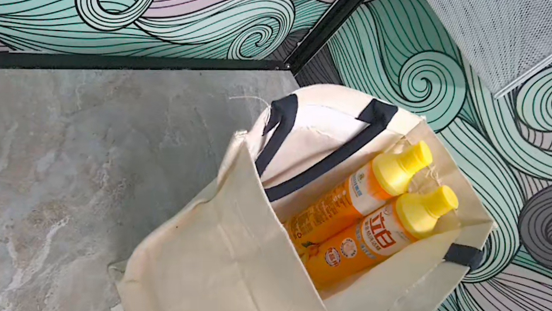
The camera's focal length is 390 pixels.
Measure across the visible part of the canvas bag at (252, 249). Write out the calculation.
Real size ≈ 41.0 cm
Endpoints: (121, 297), (460, 173)
Size in pixels = √((460 − 121)² + (297 − 173)²) = 361 px
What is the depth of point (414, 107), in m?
0.775
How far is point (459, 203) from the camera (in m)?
0.460
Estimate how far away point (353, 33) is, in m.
0.832
